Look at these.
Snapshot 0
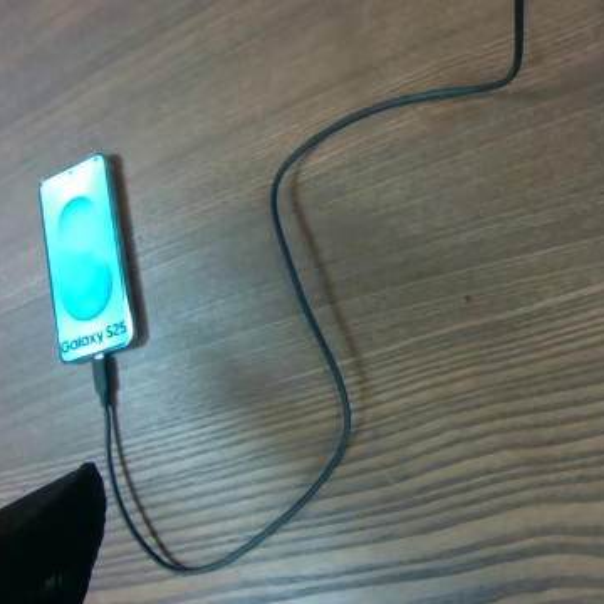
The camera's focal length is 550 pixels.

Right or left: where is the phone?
left
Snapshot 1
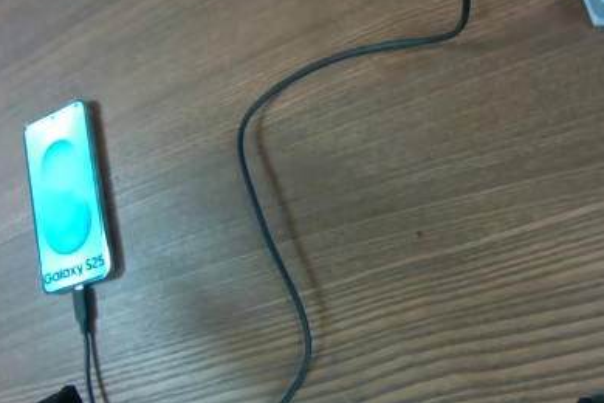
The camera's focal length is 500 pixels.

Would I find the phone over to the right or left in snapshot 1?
left
